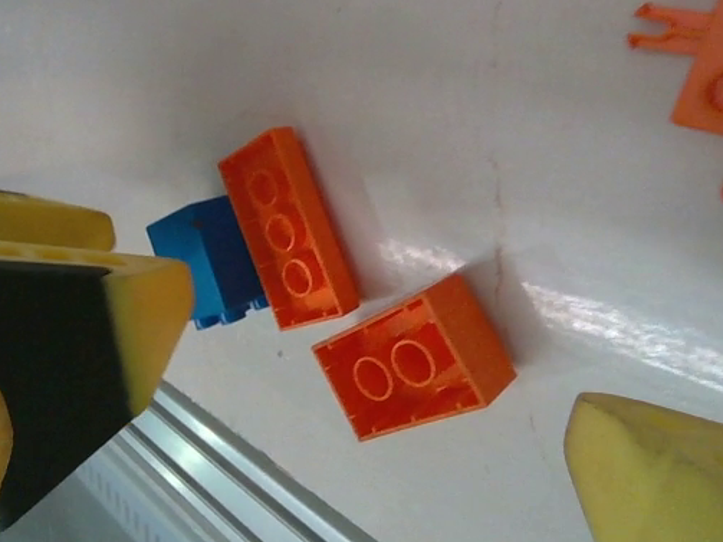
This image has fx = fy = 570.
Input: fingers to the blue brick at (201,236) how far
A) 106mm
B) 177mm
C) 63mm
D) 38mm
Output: A)
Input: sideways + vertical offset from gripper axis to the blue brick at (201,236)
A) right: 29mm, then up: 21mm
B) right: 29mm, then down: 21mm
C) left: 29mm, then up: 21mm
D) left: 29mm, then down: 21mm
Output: D)
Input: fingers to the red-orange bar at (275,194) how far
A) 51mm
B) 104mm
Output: B)
